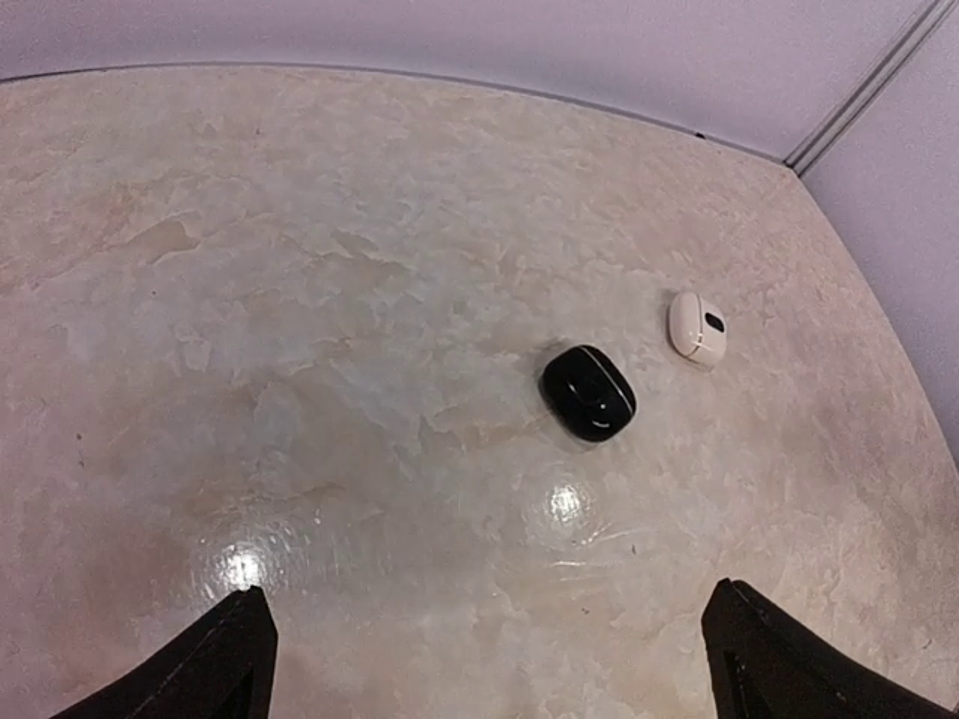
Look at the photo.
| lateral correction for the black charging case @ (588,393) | Right. |
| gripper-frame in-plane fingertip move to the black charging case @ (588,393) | 2.2 in to the right and 1.9 in down. |
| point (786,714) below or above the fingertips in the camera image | Below. |
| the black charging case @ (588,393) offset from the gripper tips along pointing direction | 7.0 in. |
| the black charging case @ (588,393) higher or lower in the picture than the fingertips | Higher. |
